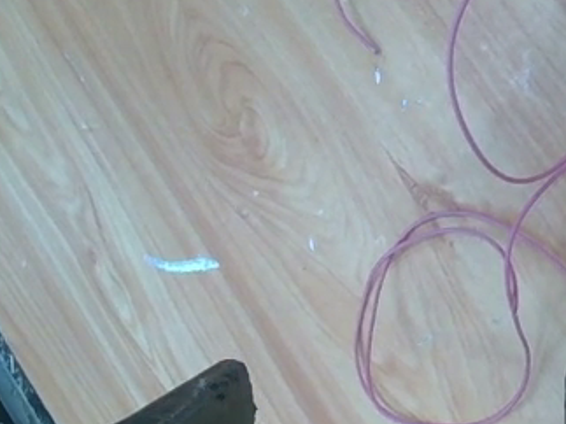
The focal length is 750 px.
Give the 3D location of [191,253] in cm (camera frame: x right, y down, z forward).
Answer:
(-2.9, 1.4, 26.2)

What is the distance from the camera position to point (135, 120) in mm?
269

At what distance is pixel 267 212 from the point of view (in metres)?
0.239

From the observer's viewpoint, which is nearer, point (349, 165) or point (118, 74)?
point (349, 165)

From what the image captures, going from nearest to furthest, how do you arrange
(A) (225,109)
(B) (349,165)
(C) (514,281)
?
(C) (514,281) → (B) (349,165) → (A) (225,109)

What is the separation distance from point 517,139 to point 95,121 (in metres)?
0.155

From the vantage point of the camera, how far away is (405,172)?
0.206 meters

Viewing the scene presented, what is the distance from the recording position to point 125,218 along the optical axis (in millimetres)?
280

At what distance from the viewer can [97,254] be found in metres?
0.293

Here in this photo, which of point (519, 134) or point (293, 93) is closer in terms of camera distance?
point (519, 134)

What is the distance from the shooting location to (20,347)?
33.4cm

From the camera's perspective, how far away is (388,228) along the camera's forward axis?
21.3 cm

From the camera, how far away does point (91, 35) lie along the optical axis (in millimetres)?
275

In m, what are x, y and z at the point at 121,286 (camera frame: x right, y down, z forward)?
(-0.057, 0.028, 0.287)

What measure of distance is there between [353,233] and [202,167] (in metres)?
0.059

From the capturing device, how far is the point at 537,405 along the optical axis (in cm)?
19.1

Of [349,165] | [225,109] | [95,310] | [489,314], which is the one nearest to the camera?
[489,314]

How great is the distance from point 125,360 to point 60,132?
0.086 meters

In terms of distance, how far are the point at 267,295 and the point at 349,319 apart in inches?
1.24

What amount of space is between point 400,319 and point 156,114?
0.107 m

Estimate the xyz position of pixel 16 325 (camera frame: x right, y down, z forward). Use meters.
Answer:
(-0.107, 0.048, 0.332)

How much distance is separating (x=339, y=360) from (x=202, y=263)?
0.194 feet

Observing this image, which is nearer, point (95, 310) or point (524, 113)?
point (524, 113)
